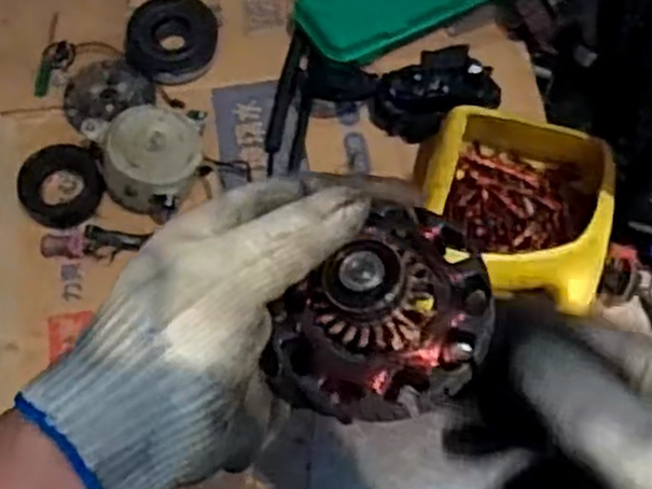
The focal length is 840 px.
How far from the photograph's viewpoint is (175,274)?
272mm

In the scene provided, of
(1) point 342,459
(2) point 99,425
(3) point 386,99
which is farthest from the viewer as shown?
(3) point 386,99

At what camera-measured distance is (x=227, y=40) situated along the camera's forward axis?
988 mm

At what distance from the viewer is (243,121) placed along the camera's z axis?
37.70 inches

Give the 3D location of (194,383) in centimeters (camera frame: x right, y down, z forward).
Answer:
(-4.1, 4.4, 26.4)

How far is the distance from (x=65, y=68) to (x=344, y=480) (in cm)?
56.8

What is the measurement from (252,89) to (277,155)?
0.093 meters

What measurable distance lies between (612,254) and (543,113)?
18.1cm

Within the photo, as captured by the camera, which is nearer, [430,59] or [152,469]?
[152,469]

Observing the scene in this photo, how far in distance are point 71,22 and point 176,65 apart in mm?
151

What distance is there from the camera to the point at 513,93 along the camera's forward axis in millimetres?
966

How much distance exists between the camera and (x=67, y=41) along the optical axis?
3.266 ft

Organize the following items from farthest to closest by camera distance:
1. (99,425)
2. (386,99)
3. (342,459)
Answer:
(386,99)
(342,459)
(99,425)

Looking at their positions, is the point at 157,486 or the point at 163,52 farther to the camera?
the point at 163,52

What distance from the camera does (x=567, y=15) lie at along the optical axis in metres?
1.027

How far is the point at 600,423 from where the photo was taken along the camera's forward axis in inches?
10.38

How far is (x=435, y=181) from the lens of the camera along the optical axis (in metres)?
0.830

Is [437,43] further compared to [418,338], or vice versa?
[437,43]

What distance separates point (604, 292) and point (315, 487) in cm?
35.6

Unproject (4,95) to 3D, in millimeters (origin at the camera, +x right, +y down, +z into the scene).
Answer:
(-379, -176, 963)

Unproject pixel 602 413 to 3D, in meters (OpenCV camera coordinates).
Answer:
(0.084, 0.051, 0.264)

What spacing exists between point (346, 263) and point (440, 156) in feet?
1.914

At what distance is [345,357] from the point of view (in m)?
0.285
